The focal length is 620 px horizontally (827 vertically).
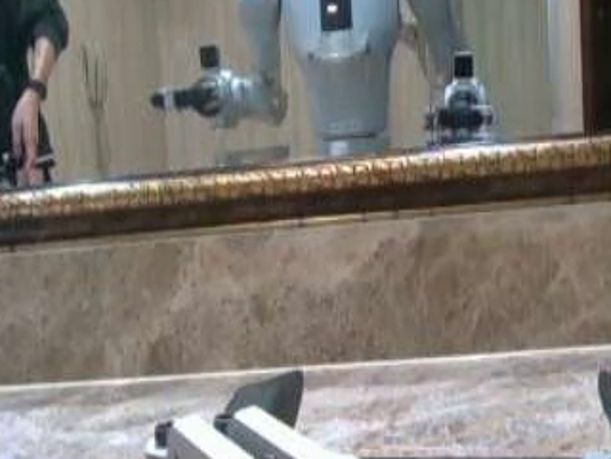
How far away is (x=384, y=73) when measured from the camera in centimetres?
148.8

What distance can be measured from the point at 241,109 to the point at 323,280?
2.801 feet

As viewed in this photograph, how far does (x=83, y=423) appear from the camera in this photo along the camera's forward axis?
71.5 cm

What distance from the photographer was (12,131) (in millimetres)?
1773

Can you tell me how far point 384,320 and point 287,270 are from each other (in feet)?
0.39

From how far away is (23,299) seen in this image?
0.81 meters

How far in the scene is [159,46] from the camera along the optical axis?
3.14m

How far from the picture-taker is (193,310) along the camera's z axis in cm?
75.9

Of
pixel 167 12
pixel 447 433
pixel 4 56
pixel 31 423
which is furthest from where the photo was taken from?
pixel 167 12

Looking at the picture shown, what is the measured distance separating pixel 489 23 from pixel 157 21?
5.257 feet

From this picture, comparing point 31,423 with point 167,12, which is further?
point 167,12

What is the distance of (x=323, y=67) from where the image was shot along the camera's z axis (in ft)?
4.72

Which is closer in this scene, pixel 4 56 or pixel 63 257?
pixel 63 257

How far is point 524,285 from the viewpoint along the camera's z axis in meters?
0.65

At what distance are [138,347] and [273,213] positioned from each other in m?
0.21

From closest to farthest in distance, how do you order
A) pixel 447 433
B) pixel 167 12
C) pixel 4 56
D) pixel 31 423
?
1. pixel 447 433
2. pixel 31 423
3. pixel 4 56
4. pixel 167 12

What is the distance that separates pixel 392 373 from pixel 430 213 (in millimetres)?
137

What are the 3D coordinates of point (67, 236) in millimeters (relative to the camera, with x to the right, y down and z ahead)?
(-273, 4, 790)

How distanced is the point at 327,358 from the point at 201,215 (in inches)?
7.44

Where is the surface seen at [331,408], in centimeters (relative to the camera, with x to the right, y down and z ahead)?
(2.8, 13.4, 63.7)

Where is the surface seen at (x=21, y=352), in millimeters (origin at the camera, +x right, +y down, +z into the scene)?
(-333, 109, 821)

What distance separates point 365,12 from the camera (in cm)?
143.0
